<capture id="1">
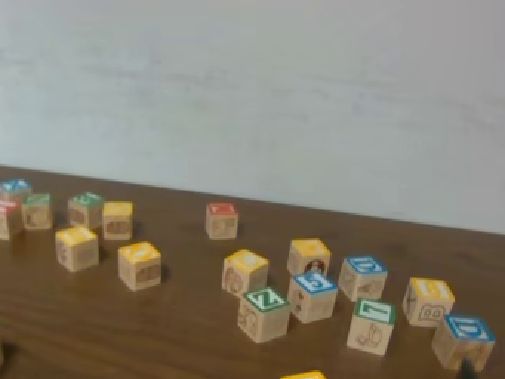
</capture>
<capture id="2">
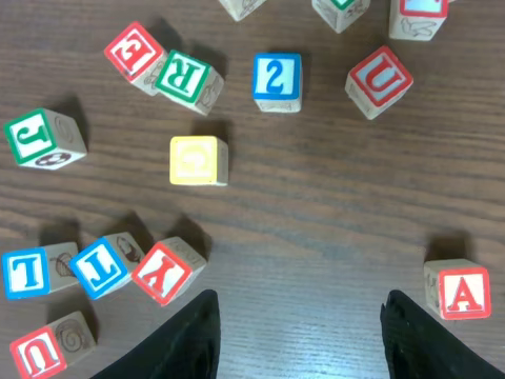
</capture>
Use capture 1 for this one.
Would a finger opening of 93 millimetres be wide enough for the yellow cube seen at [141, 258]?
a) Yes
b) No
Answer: a)
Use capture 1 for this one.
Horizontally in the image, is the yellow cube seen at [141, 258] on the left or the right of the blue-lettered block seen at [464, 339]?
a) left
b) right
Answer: a)
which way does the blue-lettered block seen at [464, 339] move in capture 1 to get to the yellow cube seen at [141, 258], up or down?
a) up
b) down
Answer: a)
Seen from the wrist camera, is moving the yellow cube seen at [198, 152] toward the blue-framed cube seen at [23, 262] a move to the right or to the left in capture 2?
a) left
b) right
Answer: a)
